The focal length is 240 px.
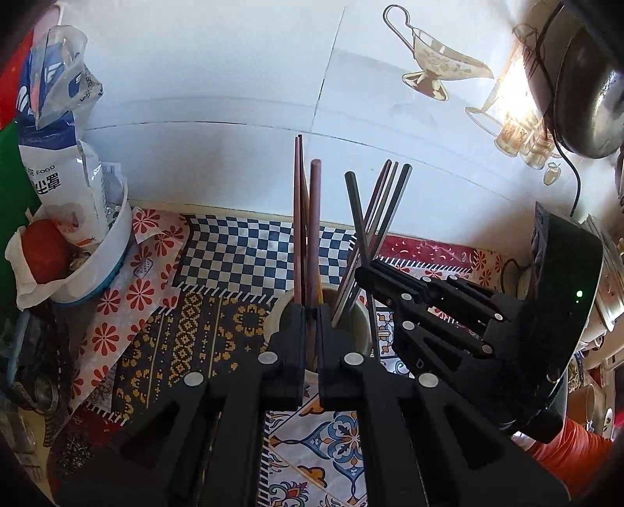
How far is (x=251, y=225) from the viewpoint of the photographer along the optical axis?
32.4 centimetres

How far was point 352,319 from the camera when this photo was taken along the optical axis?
217 mm

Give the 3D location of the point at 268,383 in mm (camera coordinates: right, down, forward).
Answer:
(-15, 44, 70)

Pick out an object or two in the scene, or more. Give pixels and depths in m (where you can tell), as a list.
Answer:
- orange sleeve [569,449]
- white cup [278,314]: 0.196 m
- dark grey chopstick [356,211]
- tiled wall [234,78]: 0.177 m
- white bowl [113,250]: 0.201 m
- brown-purple chopstick [315,218]

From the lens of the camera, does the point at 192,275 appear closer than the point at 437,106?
No

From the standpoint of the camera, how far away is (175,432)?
42 millimetres

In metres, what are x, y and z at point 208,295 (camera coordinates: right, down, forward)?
(-0.132, 0.056, 0.281)

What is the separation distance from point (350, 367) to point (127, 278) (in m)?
0.307

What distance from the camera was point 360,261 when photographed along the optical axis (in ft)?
0.629

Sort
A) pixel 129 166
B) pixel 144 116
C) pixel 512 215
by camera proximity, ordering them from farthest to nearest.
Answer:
pixel 512 215 > pixel 129 166 > pixel 144 116

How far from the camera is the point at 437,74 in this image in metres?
0.164

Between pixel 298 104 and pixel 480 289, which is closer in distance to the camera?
pixel 480 289

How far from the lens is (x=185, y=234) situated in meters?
0.326

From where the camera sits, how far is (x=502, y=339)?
0.331 ft

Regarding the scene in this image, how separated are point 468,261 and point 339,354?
16.37 inches

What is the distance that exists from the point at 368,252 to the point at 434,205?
0.188 meters

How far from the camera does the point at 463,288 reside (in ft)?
0.508

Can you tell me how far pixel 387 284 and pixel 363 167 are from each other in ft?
0.528
